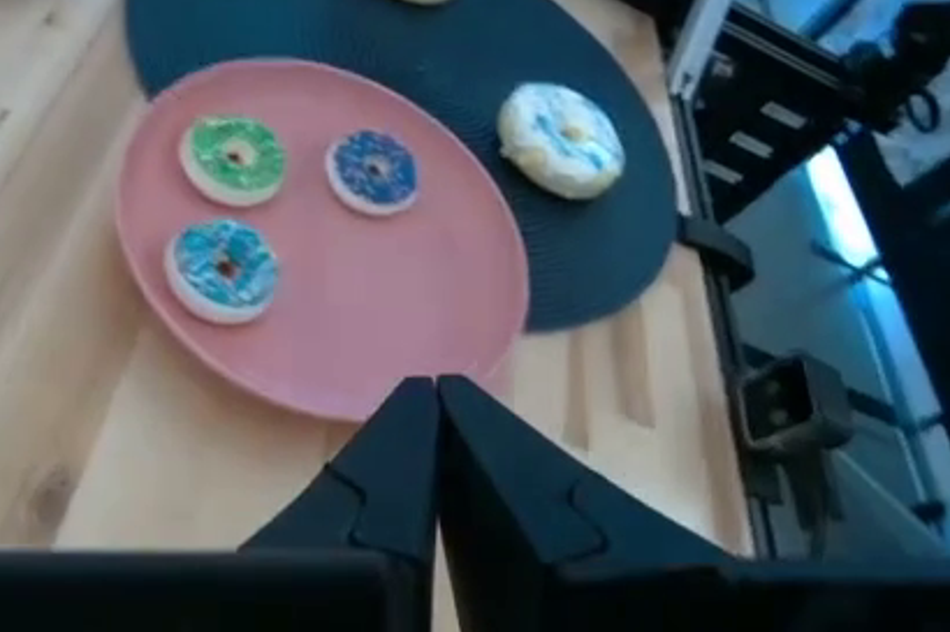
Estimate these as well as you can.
Would the gripper need to open less wide for the pink plate @ (404,295) than for the blue sprinkled donut @ (369,160)?

no

Set down on a tray, which would leave more free space on it, the blue sprinkled donut @ (369,160) or the pink plate @ (404,295)?

the blue sprinkled donut

